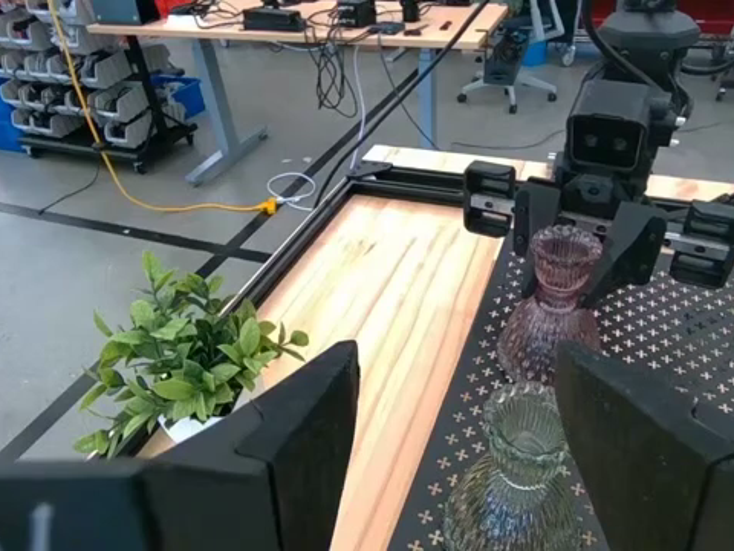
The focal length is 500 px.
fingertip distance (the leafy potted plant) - 30.7 cm
